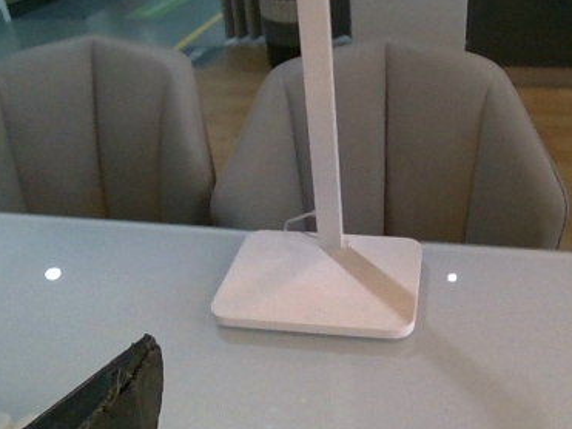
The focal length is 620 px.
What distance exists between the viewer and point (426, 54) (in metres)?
0.881

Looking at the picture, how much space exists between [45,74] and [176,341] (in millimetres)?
606

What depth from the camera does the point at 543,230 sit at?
83.1cm

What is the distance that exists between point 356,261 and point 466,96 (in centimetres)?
31.8

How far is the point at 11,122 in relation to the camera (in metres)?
1.087

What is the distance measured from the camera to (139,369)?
9.2 centimetres

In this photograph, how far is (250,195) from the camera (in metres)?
0.908

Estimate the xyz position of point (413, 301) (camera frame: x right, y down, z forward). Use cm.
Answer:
(14.0, 9.5, 65.9)

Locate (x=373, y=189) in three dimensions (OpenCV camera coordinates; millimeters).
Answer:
(138, -40, 951)

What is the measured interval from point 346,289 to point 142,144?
50.0 cm

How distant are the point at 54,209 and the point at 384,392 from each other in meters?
0.744

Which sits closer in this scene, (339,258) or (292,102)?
(339,258)

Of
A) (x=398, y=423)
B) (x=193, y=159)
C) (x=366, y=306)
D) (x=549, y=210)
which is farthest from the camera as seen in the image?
(x=193, y=159)

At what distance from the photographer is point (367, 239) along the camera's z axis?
77.1 centimetres

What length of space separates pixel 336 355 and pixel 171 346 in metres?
0.177

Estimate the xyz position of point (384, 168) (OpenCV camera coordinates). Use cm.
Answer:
(15.3, -7.0, 93.9)

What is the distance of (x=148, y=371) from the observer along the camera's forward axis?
95 millimetres

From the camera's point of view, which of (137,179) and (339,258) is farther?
(137,179)

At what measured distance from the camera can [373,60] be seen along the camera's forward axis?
2.947 feet

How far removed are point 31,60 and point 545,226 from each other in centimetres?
86.4

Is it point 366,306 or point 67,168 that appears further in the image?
point 67,168

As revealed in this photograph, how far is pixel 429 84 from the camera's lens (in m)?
0.881

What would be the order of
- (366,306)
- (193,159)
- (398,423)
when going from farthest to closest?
(193,159), (366,306), (398,423)
